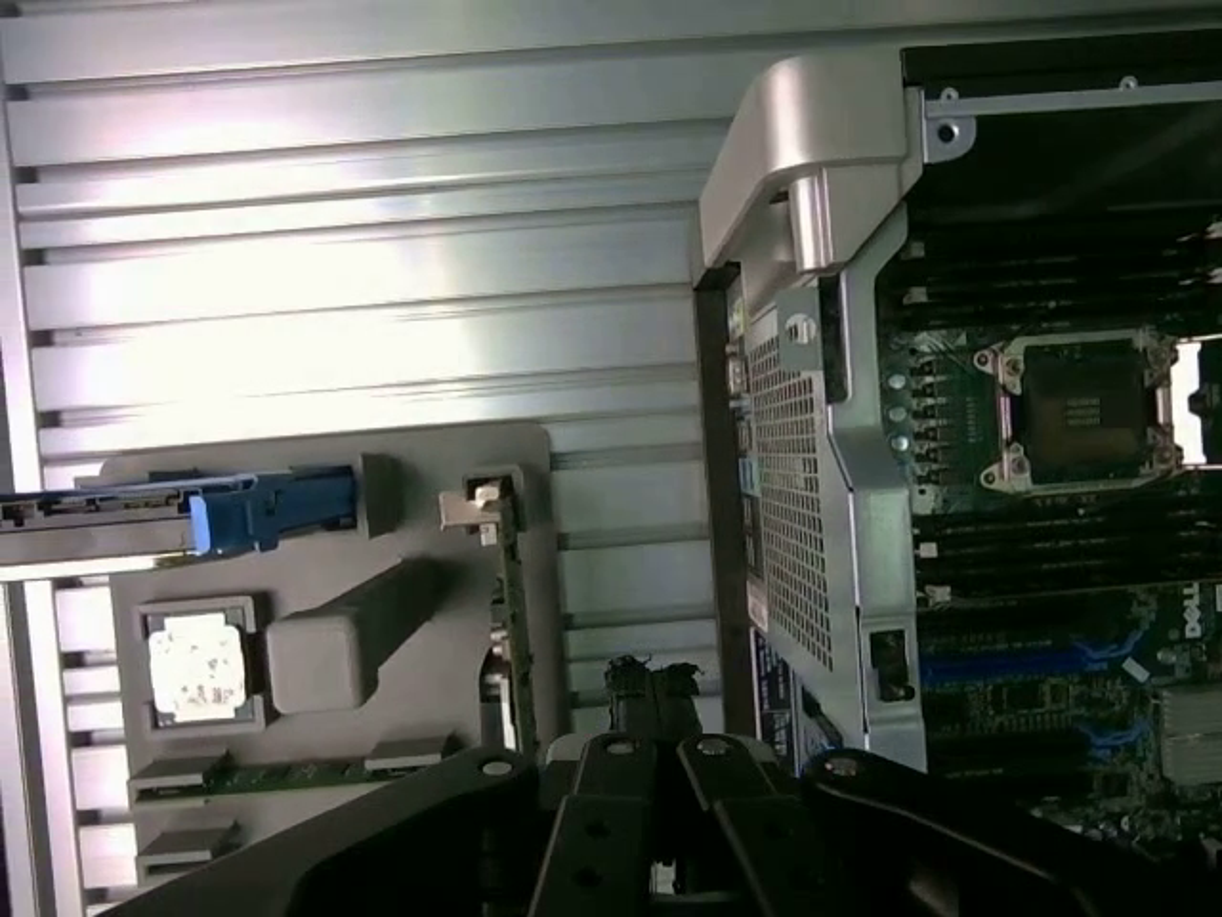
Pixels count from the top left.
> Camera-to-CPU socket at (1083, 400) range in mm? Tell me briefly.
Somewhere near 353 millimetres.
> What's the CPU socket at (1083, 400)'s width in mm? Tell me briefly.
81 millimetres or so.
